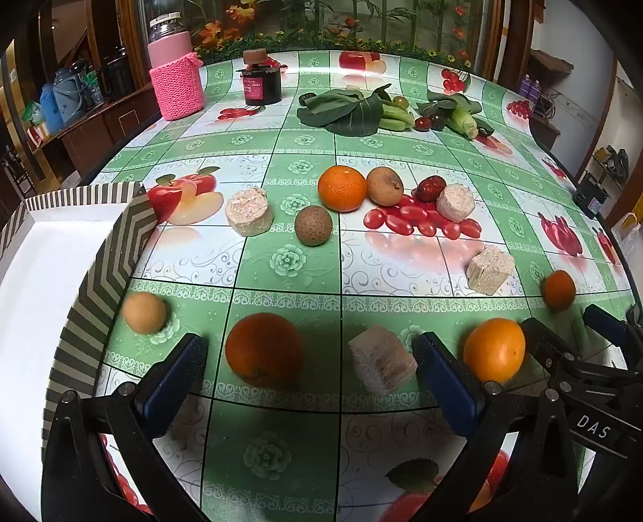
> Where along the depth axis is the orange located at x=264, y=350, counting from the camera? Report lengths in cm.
8.9 centimetres
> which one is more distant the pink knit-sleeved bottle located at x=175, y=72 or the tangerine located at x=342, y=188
The pink knit-sleeved bottle
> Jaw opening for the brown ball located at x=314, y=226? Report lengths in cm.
2.2 centimetres
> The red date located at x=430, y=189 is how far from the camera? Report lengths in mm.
161 millimetres
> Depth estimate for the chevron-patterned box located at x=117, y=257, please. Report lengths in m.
0.117 metres
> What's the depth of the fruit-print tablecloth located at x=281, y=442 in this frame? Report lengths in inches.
3.3 inches
